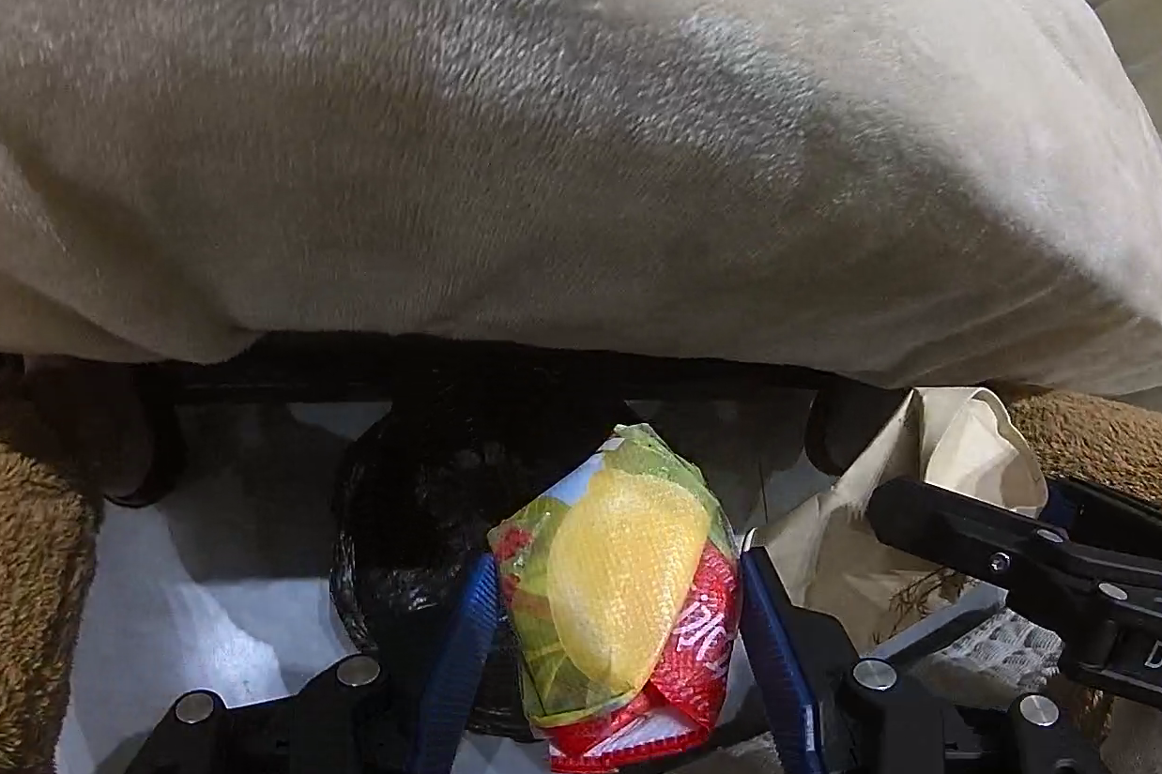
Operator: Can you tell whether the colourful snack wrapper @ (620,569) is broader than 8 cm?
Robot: nope
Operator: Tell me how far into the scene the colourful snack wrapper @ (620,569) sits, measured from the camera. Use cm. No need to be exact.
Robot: 11
